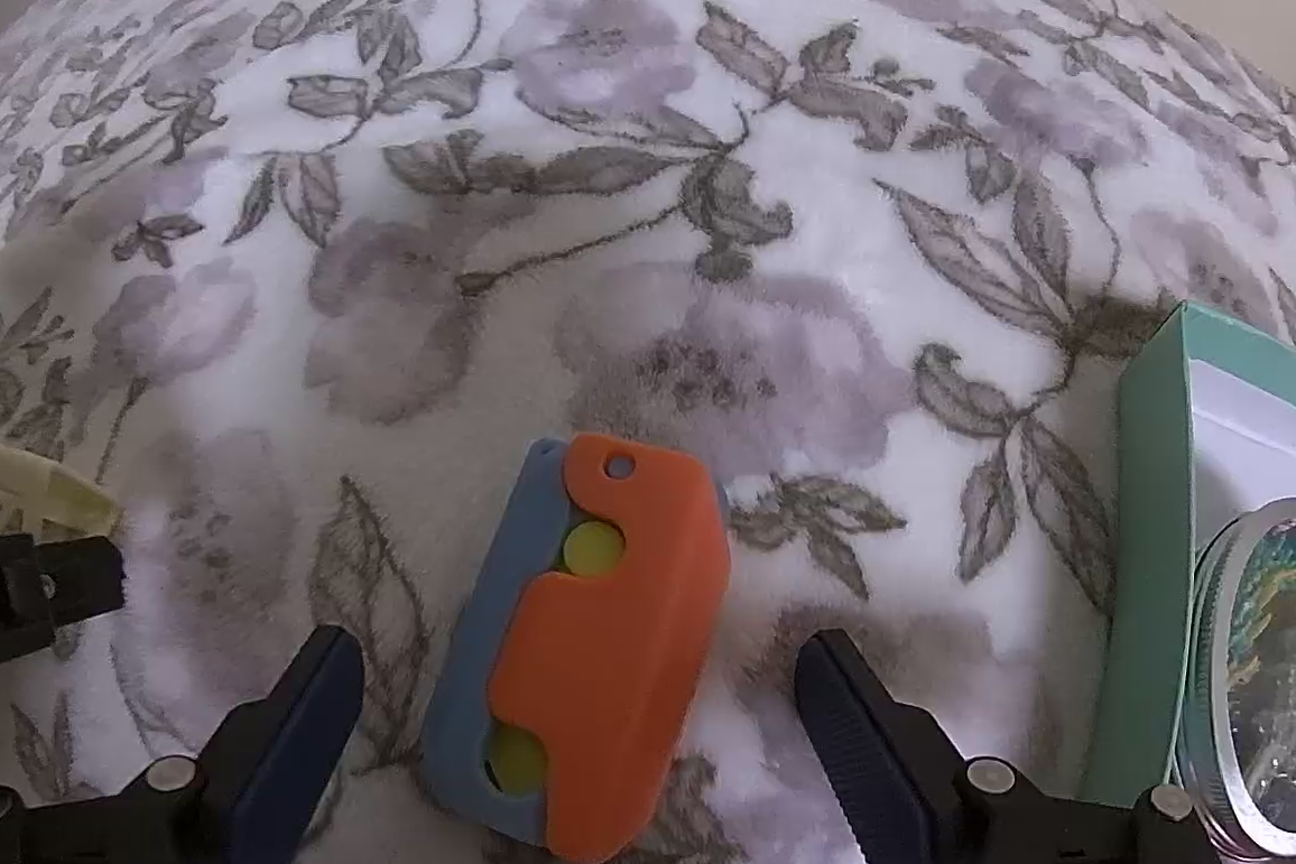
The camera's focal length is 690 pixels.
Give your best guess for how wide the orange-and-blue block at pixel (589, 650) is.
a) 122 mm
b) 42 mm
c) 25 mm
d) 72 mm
b)
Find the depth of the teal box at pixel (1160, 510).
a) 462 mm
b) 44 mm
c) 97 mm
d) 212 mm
c)
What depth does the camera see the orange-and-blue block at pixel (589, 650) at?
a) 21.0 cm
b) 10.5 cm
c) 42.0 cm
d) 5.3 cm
b)
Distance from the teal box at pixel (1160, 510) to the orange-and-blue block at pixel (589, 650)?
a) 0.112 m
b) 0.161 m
a)
